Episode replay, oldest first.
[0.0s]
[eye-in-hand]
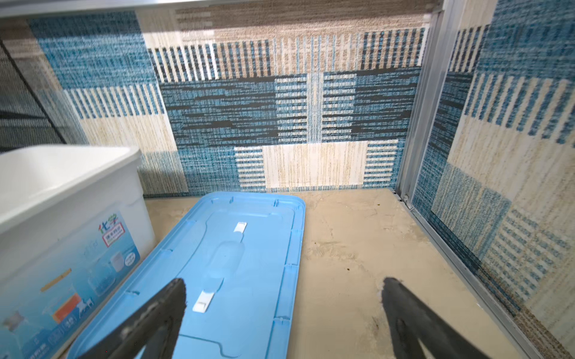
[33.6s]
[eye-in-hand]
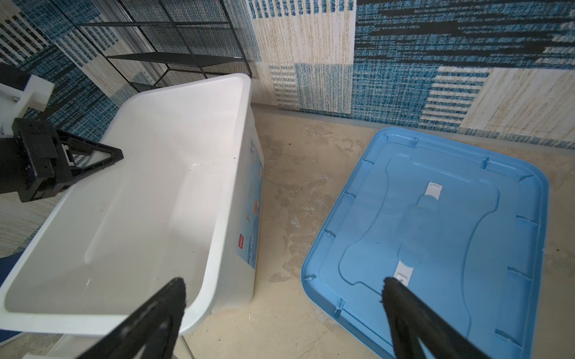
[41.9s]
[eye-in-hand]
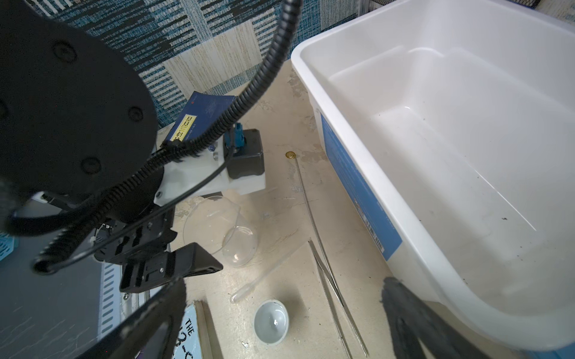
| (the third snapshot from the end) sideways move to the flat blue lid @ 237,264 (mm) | 72 left |
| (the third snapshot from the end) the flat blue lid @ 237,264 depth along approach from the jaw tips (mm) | 168 |
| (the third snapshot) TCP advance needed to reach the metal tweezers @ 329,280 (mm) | 128 |
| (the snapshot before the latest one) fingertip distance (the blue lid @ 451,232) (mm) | 311 |
